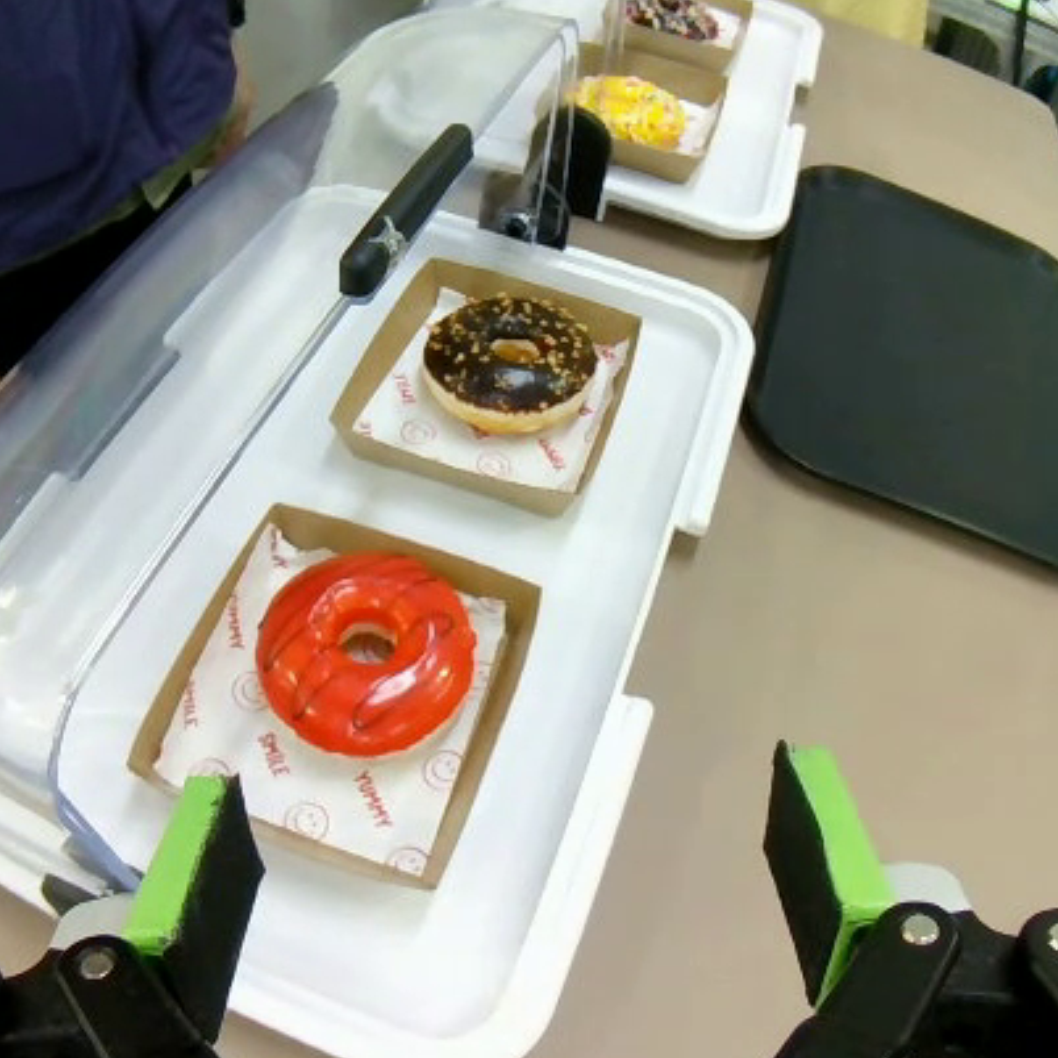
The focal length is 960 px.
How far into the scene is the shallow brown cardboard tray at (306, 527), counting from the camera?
17.0 inches
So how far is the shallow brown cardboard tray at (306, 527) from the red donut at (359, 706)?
3.9 inches
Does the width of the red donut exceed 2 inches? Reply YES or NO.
YES
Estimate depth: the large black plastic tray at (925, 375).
22.2 inches
